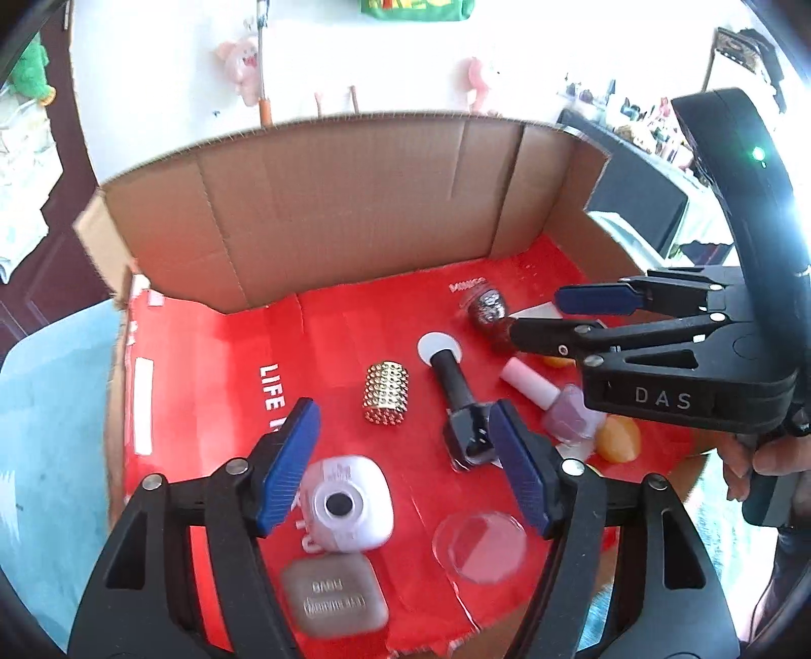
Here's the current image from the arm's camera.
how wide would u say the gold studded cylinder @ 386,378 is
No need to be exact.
25 mm
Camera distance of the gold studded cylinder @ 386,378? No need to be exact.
186 mm
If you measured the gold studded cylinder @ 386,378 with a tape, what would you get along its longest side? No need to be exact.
39 mm
